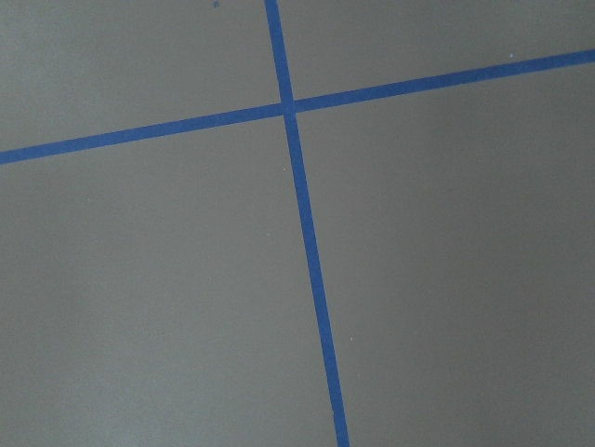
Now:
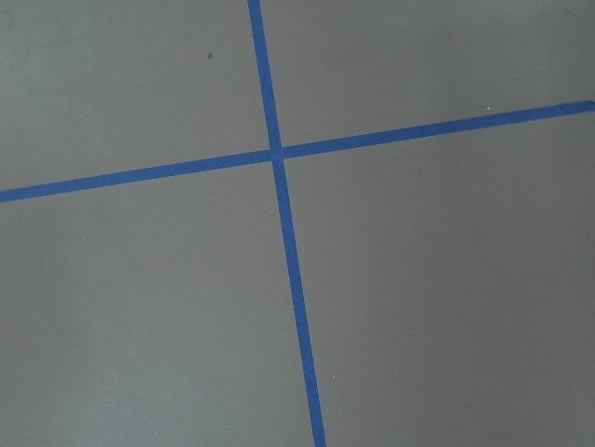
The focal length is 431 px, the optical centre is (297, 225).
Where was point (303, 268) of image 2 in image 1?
[318, 227]
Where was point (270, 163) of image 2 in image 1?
[281, 117]
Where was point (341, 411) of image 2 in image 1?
[359, 374]
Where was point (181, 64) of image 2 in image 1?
[186, 14]
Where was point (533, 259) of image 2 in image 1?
[557, 214]
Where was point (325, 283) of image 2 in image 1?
[341, 243]
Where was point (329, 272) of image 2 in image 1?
[345, 231]
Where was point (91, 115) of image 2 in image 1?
[92, 70]
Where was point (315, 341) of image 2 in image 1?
[331, 303]
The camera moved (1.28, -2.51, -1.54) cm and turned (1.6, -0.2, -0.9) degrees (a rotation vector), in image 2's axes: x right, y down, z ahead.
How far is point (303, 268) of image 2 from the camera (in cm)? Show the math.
In image 1: (318, 227)
Lens distortion: small
Corrected for the turn = (318, 227) rotated by (-1.6, 0.2, 0.9) degrees = (319, 239)
Parallax in y = 239 - 268 = -29 px
Pixels from centre = 239 - 225 = 14 px
Depth = (focal length * move down - pixels from centre * move ahead) / parallax = (431 * (-2.51) - 14 * (-1.54)) / (-29) = (-1081.81 - (-21.56)) / (-29) = -1060.25 / (-29) = 36.6 cm
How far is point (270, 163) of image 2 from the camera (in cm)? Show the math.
In image 1: (281, 117)
Lens distortion: small
Corrected for the turn = (281, 117) rotated by (-1.6, 0.2, 0.9) degrees = (284, 129)
Parallax in y = 129 - 163 = -34 px
Pixels from centre = 129 - 225 = -96 px
Depth = (focal length * move down - pixels from centre * move ahead) / parallax = (431 * (-2.51) - (-96) * (-1.54)) / (-34) = (-1081.81 - 147.84) / (-34) = -1229.65 / (-34) = 36.2 cm
